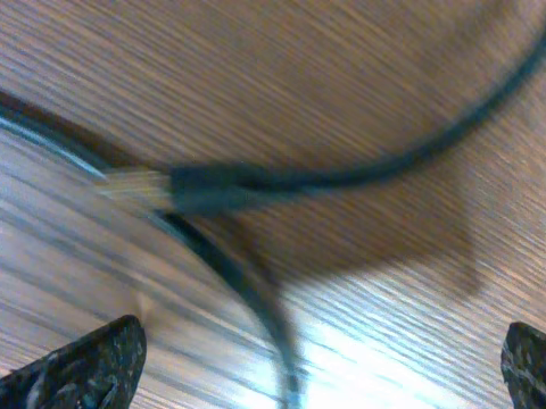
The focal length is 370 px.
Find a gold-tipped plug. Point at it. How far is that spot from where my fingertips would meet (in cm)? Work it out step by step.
Where the fingertips would meet: at (325, 338), depth: about 9.5 cm
Gold-tipped plug: at (137, 186), depth: about 9.4 cm
Ahead = object depth - fingertip depth = 9.4 - 9.5 = -0.1 cm
Right of the fingertips: about -4.8 cm
Down from the fingertips: about -3.9 cm
Total distance = sqrt(ahead^2 + right^2 + down^2) = sqrt((-0.1)^2 + (-4.8)^2 + (-3.9)^2) = 6.2 cm
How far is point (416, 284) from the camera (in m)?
0.11
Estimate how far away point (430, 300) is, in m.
0.11
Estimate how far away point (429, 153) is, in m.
0.10
